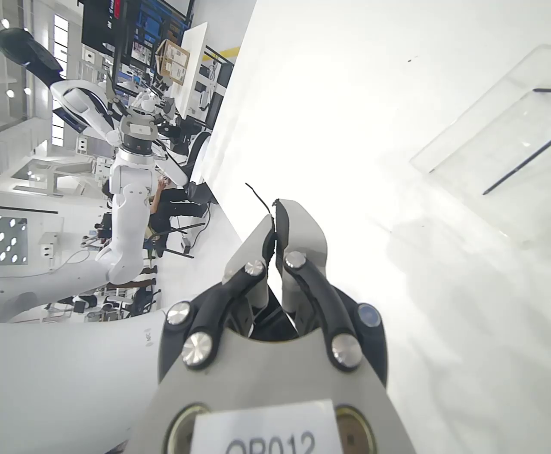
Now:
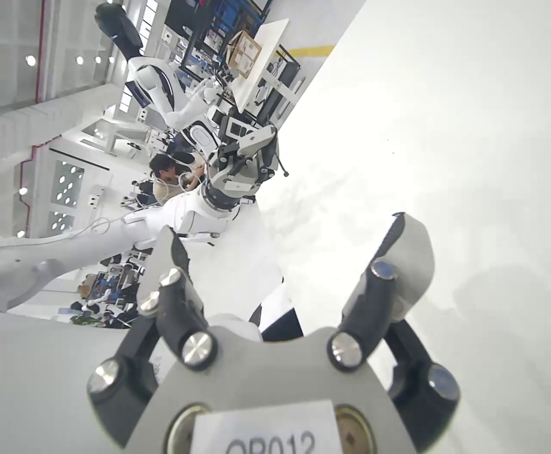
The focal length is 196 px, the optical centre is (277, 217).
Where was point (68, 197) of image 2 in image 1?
[14, 254]
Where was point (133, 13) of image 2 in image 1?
[41, 36]
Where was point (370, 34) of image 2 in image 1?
[264, 27]
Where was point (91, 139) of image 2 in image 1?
[26, 184]
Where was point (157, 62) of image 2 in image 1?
[84, 83]
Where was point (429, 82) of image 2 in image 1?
[301, 57]
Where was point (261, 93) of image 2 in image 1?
[204, 98]
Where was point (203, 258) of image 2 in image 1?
[187, 272]
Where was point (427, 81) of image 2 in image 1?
[300, 57]
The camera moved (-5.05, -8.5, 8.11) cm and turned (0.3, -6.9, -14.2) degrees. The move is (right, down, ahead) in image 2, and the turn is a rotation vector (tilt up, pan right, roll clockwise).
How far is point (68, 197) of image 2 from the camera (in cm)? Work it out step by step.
In image 1: (14, 254)
Lens distortion: too large to triangulate
Depth by eye ≈ 441.0 cm
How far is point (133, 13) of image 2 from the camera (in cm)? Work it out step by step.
In image 1: (41, 36)
Lens distortion: too large to triangulate
Depth by eye ≈ 387.9 cm
